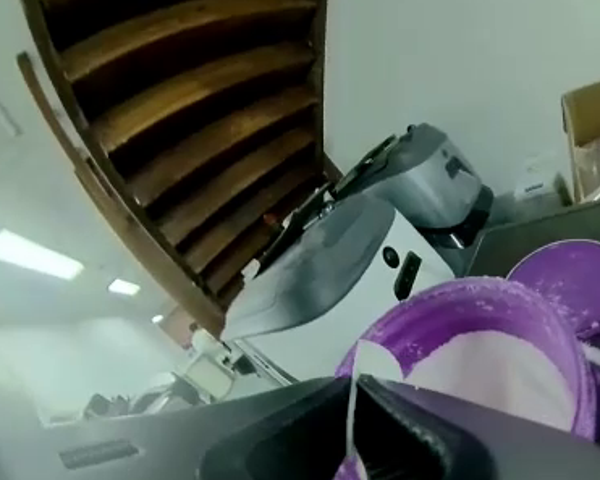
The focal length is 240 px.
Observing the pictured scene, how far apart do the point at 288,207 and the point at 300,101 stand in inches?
29.01

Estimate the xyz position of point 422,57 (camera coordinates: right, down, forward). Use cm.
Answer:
(53.1, -89.8, 92.7)

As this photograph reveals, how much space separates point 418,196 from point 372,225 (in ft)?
1.45

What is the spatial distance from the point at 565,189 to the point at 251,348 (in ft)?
3.98

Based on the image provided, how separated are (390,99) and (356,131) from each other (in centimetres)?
32.7

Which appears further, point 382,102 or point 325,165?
point 325,165

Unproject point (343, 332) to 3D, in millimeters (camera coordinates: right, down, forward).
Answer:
(79, 177, 441)

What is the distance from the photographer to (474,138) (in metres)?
1.01

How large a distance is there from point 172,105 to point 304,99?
2.582 ft

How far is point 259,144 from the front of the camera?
1480 millimetres

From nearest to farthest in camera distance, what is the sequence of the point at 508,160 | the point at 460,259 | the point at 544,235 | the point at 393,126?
the point at 544,235 < the point at 460,259 < the point at 508,160 < the point at 393,126

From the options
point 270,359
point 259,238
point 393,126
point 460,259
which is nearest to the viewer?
point 270,359

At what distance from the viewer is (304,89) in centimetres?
139.9

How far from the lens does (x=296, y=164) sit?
1.81m

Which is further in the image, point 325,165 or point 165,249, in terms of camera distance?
point 325,165

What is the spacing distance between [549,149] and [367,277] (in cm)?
121.3

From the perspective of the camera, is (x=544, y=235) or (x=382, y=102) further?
(x=382, y=102)

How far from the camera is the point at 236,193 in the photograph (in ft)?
4.56

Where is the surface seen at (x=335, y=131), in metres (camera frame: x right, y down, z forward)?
(0.217, -0.738, 1.588)

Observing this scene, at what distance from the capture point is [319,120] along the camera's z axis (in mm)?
1567

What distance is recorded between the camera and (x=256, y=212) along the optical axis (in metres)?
1.63

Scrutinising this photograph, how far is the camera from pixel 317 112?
1.52m

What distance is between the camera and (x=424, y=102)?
1.07 meters
